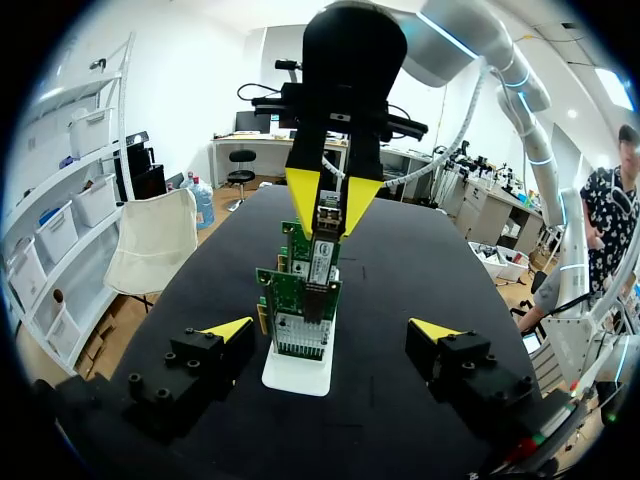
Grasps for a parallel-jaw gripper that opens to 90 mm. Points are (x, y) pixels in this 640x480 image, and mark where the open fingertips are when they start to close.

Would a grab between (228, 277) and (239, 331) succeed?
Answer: No

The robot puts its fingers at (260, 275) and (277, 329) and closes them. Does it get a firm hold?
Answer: Yes

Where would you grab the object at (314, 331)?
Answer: [[241, 274], [353, 281]]

